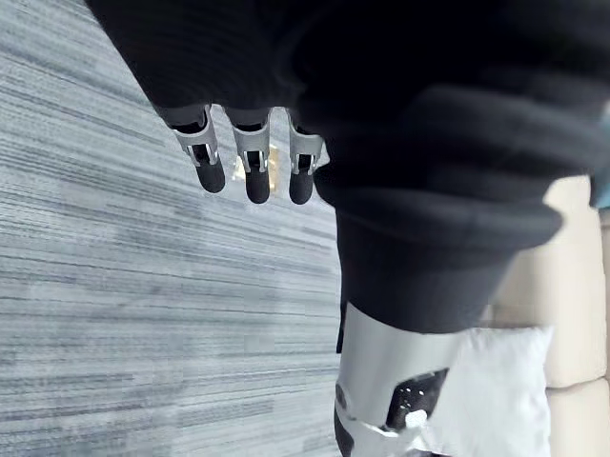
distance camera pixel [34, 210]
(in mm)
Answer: 408 millimeters
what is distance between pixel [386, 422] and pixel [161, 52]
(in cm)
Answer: 10.9 centimeters
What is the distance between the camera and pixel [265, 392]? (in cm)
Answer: 57.9 centimeters
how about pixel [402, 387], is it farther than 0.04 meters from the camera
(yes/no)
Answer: Yes
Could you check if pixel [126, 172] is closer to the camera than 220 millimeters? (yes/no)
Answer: No
